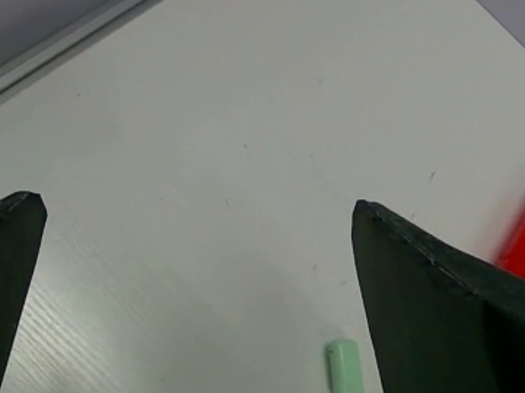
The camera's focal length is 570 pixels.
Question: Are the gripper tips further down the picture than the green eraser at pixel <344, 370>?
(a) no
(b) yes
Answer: a

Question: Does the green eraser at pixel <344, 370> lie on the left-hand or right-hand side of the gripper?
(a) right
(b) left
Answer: a

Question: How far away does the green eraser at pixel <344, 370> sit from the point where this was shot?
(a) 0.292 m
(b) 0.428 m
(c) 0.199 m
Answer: b

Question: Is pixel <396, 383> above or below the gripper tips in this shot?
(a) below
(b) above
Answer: a

